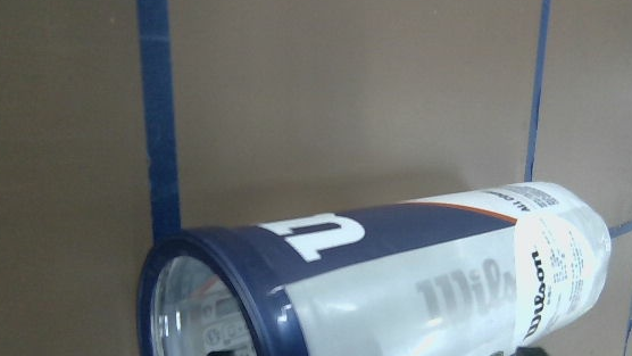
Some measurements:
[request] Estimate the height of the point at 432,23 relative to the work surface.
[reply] 0 mm
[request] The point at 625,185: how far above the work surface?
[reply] 0 mm
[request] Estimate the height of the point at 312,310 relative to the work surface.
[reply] 69 mm
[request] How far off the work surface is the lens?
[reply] 163 mm
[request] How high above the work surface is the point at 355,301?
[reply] 70 mm
